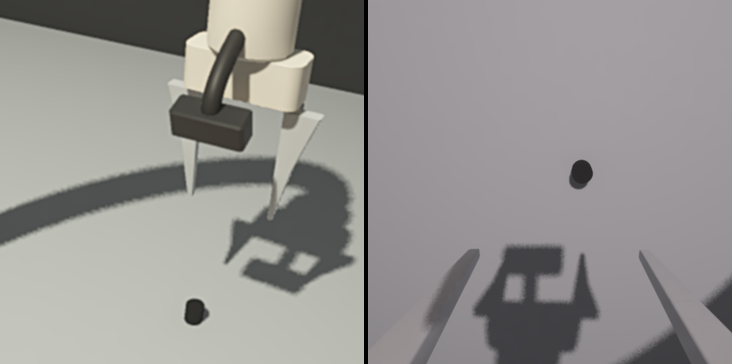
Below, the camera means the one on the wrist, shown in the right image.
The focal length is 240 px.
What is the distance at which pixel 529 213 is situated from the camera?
0.815 feet

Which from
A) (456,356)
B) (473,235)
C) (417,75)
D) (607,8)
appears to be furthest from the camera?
(456,356)

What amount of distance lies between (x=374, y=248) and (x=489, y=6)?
273 millimetres

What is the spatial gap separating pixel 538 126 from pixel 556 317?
0.704ft

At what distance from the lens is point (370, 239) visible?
272mm

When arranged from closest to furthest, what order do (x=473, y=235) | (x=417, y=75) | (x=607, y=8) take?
(x=607, y=8), (x=417, y=75), (x=473, y=235)

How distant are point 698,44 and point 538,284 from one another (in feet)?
0.90

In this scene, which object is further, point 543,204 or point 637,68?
point 543,204

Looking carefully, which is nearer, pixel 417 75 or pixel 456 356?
pixel 417 75

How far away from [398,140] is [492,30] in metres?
0.14

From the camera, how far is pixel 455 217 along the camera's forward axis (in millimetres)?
256

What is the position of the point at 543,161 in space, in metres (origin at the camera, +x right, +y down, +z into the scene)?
(-0.006, -0.019, 0.234)

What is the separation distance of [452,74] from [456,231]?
155 millimetres

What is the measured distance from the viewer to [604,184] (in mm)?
234

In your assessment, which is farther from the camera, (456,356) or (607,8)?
(456,356)

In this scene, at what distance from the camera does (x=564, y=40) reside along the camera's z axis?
8.10 inches

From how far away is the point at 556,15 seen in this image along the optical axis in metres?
0.20

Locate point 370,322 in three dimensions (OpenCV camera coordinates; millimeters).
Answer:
(-219, 173, 302)

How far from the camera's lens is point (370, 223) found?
26.6 centimetres

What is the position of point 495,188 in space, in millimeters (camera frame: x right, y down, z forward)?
(-54, 6, 244)

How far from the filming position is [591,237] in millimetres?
249

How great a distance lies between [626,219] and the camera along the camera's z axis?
0.24m

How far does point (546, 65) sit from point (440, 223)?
0.624ft
